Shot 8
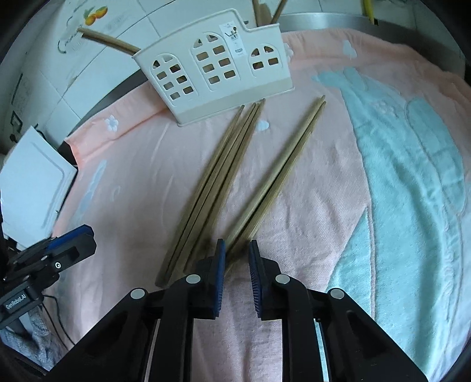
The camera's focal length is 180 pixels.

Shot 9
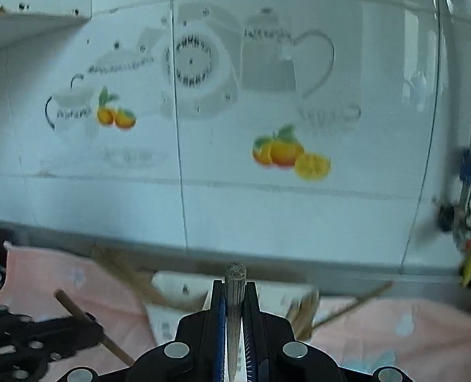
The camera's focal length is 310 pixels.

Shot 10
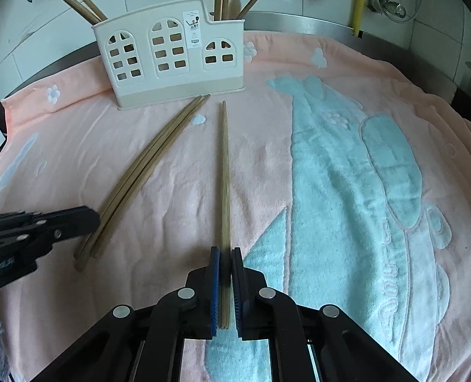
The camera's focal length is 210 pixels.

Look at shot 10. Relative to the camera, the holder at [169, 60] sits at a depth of 21.7 centimeters.
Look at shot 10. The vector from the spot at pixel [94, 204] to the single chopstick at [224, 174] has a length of 11.8 centimeters.
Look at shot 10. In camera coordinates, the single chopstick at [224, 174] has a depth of 16.6 centimeters.
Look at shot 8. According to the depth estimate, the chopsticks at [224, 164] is 17.7 centimeters from the camera.
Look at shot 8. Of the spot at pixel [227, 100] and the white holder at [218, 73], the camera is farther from the spot at pixel [227, 100].
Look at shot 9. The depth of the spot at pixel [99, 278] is 48.3 centimeters.
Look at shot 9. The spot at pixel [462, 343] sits 35.0 centimeters from the camera.
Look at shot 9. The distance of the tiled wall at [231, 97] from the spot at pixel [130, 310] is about 36.9 centimeters.
